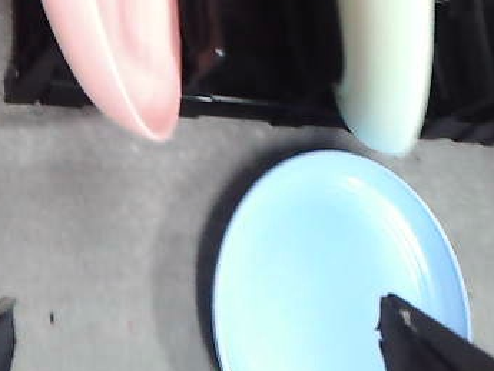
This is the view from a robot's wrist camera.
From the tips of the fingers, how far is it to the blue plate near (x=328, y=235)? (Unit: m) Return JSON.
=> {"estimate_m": 0.314}
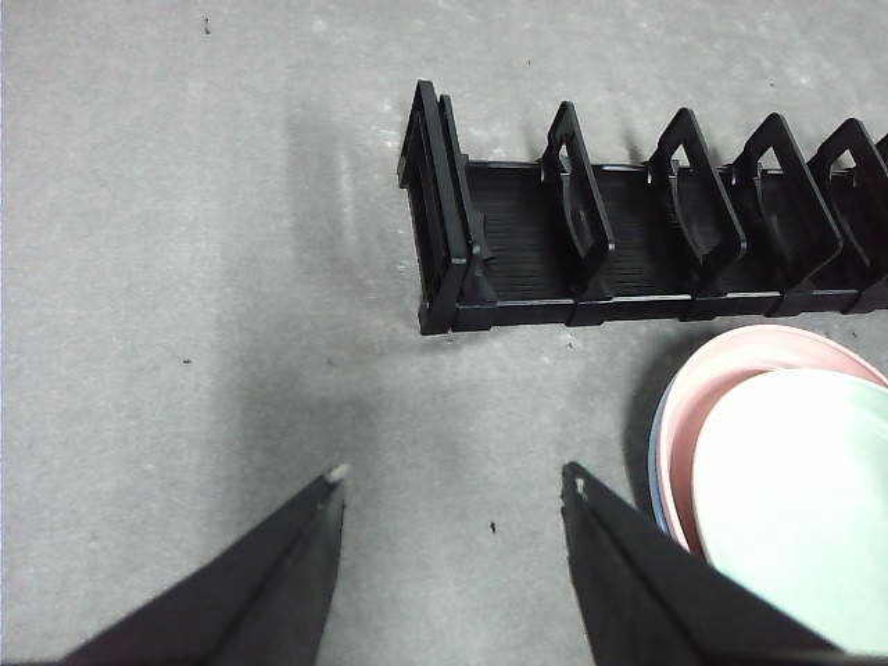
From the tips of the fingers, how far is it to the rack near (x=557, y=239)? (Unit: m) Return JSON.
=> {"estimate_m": 0.309}
